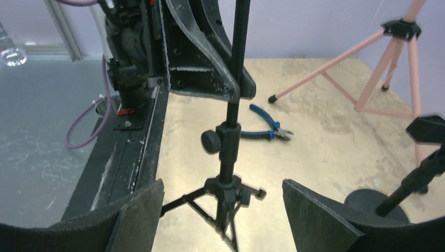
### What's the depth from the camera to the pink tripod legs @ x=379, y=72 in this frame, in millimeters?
About 502mm.

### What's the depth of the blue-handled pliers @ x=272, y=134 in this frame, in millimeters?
About 539mm.

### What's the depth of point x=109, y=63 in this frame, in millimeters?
About 495mm.

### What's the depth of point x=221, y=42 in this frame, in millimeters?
About 201mm.

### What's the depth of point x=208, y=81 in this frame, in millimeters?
About 199mm.

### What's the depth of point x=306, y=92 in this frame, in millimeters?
About 698mm.

